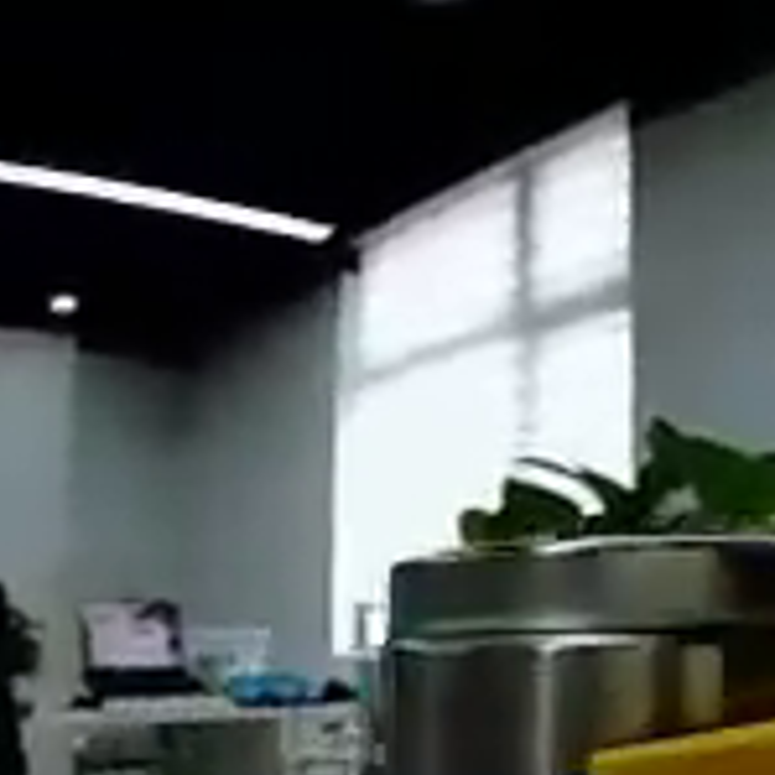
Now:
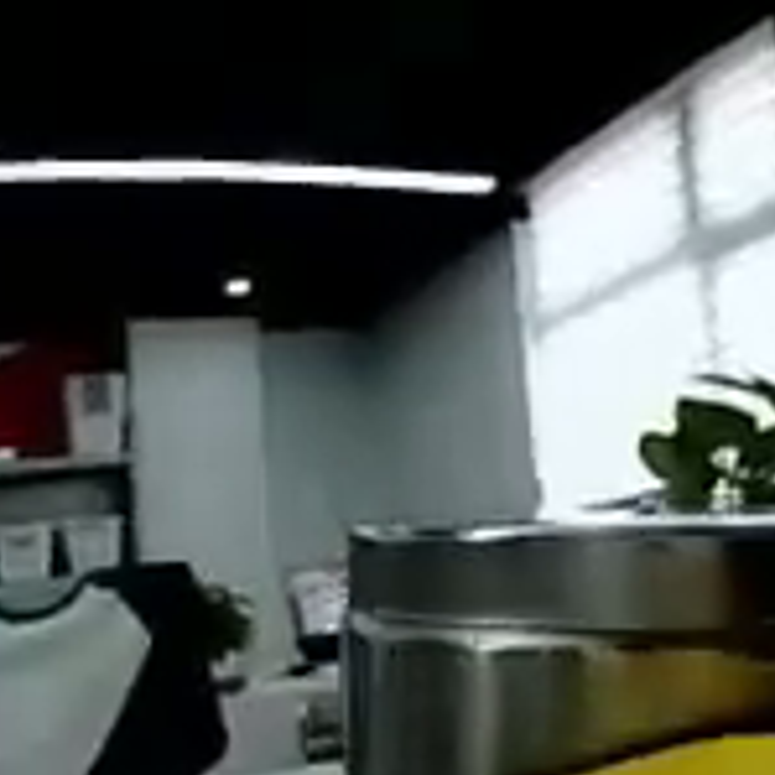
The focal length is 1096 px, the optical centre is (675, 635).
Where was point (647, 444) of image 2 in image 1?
[466, 520]
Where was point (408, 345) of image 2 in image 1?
[222, 387]
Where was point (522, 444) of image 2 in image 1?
[323, 503]
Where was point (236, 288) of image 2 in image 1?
[62, 305]
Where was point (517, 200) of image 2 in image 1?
[350, 252]
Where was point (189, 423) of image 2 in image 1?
out of view
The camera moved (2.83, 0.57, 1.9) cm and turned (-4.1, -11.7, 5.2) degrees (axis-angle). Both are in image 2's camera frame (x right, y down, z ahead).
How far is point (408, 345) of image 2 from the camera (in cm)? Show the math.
Same point in image 1: (222, 387)
Lens distortion: too large to triangulate
Depth by eye ≈ 519.6 cm
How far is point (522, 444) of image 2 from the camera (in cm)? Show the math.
Same point in image 1: (323, 503)
Lens distortion: too large to triangulate
Depth by eye ≈ 445.9 cm
